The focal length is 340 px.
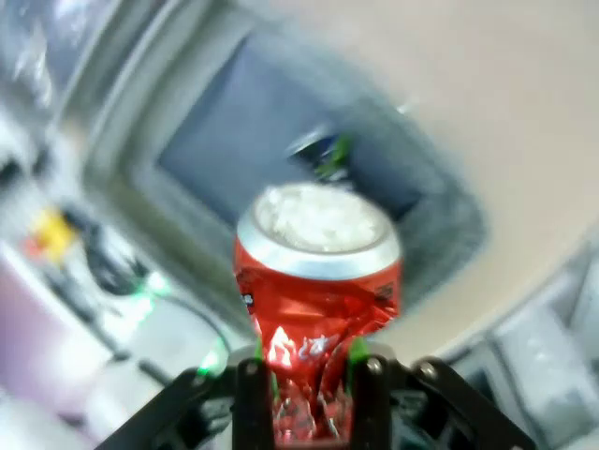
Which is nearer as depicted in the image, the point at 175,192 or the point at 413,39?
the point at 413,39

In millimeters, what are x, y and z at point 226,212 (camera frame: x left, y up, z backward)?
(70, 19, -323)

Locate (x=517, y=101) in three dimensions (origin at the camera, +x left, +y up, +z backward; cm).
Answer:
(-20.1, 12.0, -25.6)

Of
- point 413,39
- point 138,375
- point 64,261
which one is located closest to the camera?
point 413,39

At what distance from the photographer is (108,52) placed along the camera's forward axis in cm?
20.6

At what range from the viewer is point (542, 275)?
0.32 m

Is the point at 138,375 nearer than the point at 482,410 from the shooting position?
No

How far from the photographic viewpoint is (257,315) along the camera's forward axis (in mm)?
103

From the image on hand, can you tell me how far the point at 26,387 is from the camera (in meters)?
0.57

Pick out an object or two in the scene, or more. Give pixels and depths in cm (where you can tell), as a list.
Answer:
- black can (323,155)
- blurred basket (451,218): 27.0 cm
- red can (318,272): 9.7 cm

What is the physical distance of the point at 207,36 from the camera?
9.45 inches

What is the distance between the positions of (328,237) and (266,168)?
21.1 centimetres

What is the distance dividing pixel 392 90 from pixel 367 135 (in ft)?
0.15

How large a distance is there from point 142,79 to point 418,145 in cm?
22.9

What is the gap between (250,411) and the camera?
0.269 feet

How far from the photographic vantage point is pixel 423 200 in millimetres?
289

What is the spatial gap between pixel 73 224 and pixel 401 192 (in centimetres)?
51.0

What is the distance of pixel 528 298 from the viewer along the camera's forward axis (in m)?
0.33
